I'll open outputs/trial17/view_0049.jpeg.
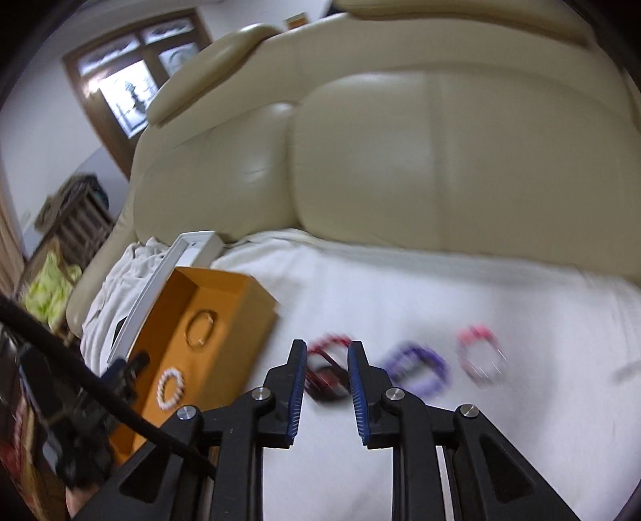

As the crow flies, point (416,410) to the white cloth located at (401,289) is 22.2cm.
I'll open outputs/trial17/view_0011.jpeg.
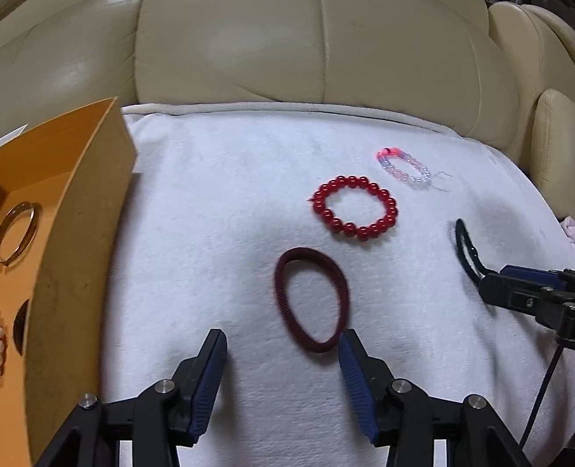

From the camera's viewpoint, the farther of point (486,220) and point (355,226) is point (486,220).
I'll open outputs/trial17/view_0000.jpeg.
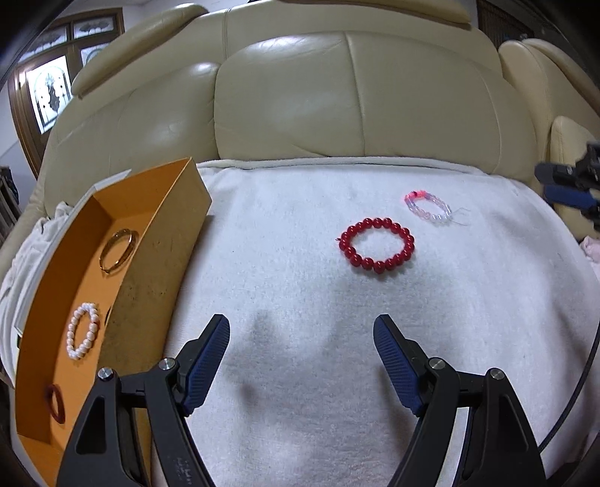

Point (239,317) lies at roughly 15.7cm from the camera.
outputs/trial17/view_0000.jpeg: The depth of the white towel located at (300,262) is 18.3cm.
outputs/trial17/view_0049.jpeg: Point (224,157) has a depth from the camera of 42.8cm.
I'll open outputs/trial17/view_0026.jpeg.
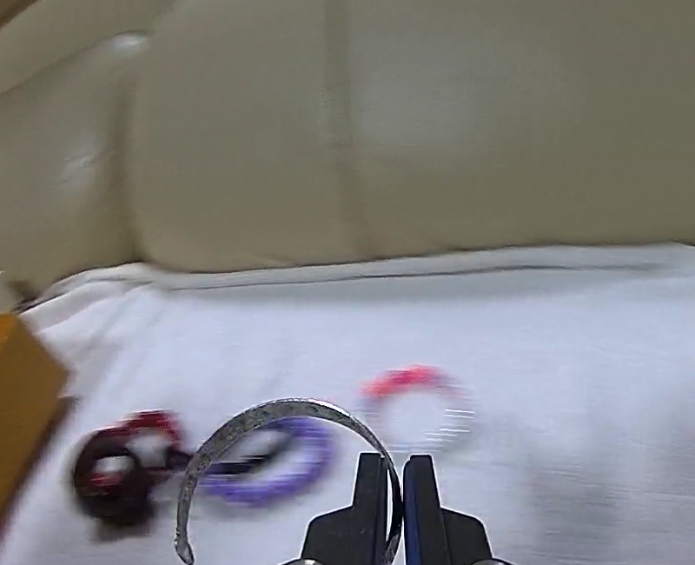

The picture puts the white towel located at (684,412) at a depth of 20.2cm.
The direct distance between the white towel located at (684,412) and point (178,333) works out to 32.0cm.
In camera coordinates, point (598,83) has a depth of 28.0cm.
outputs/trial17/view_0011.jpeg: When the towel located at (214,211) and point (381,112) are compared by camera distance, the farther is point (381,112).
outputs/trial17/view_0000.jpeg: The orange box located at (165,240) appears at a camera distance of 16.2cm.
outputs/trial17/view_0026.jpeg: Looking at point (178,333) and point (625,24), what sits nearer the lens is point (625,24).
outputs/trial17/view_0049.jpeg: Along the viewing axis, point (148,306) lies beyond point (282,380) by 34.0cm.
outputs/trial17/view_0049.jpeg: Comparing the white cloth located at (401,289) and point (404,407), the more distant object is the white cloth located at (401,289).
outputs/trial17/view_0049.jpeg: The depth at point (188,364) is 30.4cm.
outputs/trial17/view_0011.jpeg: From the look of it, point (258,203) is 18.4cm from the camera.
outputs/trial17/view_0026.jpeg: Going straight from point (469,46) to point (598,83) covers 8.2cm.
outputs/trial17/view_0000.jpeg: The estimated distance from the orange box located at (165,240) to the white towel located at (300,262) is 11.1cm.
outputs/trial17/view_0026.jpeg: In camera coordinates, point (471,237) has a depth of 32.6cm.
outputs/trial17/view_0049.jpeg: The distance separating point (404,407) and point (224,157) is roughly 51.9cm.
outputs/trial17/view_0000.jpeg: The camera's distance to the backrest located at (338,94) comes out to 26.9cm.
